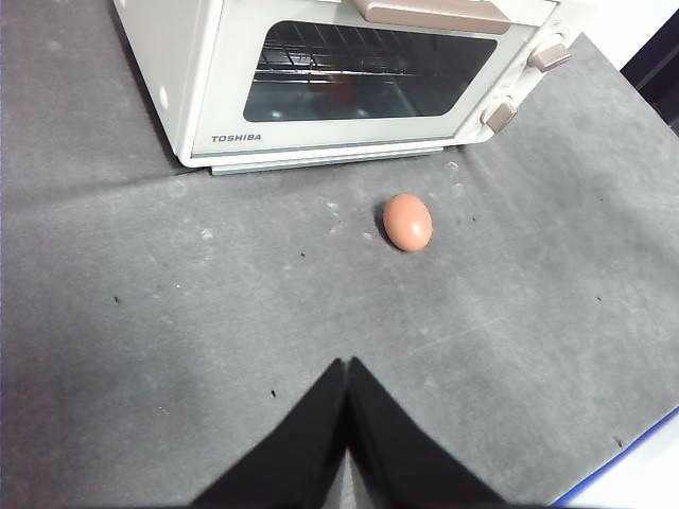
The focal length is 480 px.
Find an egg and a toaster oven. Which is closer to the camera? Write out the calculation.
Egg: pixel (406, 217), depth ~ 45.2 cm
Toaster oven: pixel (260, 84), depth ~ 35.2 cm
Comparison: 35.2 < 45.2
Answer: toaster oven
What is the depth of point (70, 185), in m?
0.36
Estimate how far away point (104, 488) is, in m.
0.27
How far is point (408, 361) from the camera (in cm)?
39.9
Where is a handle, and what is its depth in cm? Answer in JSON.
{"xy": [465, 18], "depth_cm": 33.5}
